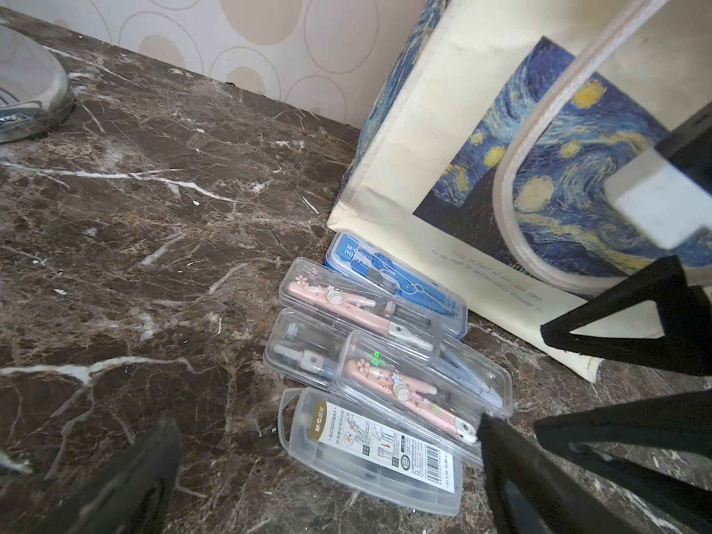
range to the labelled case seen at 362,262 from gripper tips (millimeters)	212
